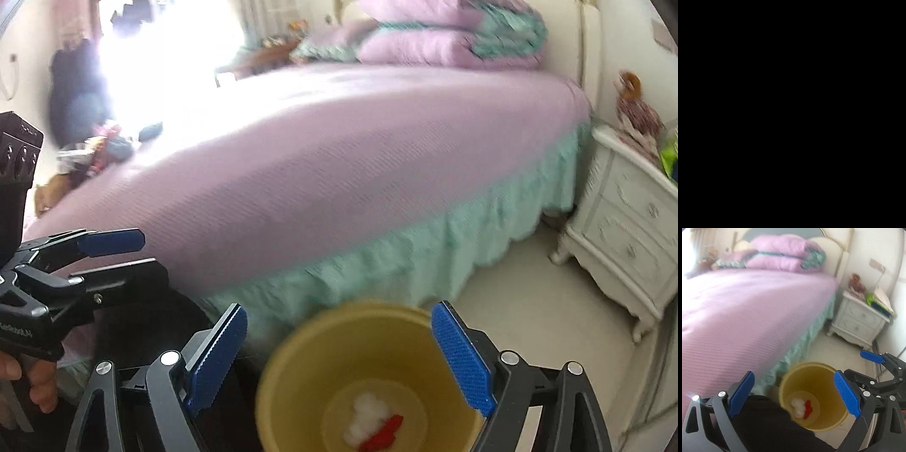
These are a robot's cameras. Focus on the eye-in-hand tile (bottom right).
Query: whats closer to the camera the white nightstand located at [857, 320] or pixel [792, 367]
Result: Pixel [792, 367].
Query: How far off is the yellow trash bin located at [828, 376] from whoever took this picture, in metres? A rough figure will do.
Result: 0.44 metres.
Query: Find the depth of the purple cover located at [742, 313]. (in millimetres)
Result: 182 millimetres.
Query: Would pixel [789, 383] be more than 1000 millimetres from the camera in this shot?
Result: No.
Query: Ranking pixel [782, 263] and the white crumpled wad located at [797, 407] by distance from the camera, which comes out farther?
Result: Pixel [782, 263].
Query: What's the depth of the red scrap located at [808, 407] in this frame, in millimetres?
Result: 492 millimetres.
